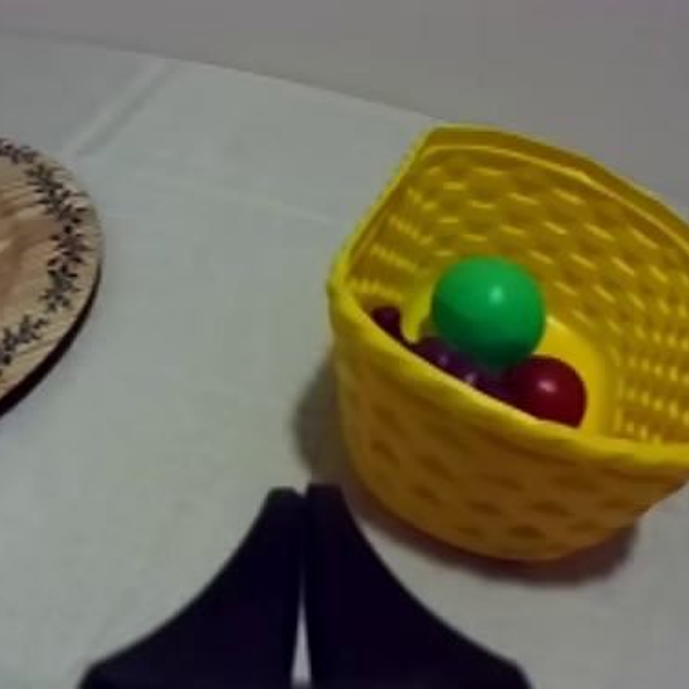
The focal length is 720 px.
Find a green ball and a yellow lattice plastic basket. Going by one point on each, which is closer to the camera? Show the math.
Green ball: at (488, 306), depth: about 35.7 cm
Yellow lattice plastic basket: at (519, 486), depth: about 25.6 cm
Comparison: 25.6 < 35.7
Closer to the camera: yellow lattice plastic basket
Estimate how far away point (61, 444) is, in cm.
30.9
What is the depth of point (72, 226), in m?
0.401
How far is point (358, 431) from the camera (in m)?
0.297
